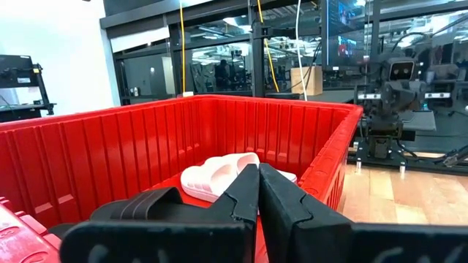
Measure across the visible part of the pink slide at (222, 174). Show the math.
Real size ≈ 20.7 cm
Opposite edges: (185, 191), (258, 159)
Apparent size = √((258 - 185)² + (191 - 159)²) = 80 px
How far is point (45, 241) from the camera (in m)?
0.113
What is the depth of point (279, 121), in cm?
61.4
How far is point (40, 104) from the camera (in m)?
2.662
